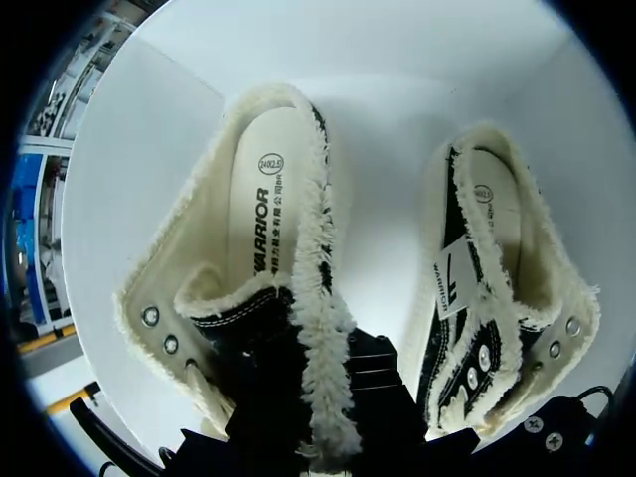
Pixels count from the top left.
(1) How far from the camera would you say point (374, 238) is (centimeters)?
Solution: About 14.4 cm
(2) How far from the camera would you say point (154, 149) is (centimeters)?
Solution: About 12.5 cm
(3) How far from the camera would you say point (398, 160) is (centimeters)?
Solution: About 13.6 cm
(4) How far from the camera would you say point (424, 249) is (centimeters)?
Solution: About 13.6 cm
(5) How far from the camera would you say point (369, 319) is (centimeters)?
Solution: About 14.8 cm
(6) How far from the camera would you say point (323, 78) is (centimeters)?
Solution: About 14.0 cm
